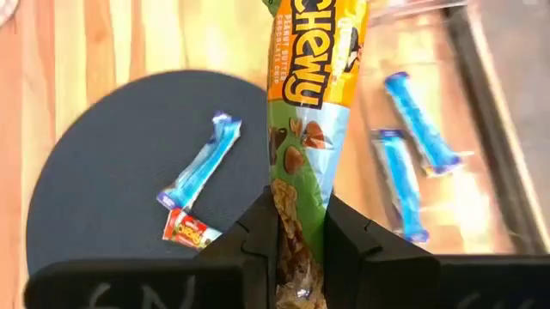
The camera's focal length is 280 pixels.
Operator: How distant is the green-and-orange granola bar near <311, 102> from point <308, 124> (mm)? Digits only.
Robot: 6
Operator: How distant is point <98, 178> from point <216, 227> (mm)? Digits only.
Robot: 165
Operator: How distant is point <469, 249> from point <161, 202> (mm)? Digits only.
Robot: 359
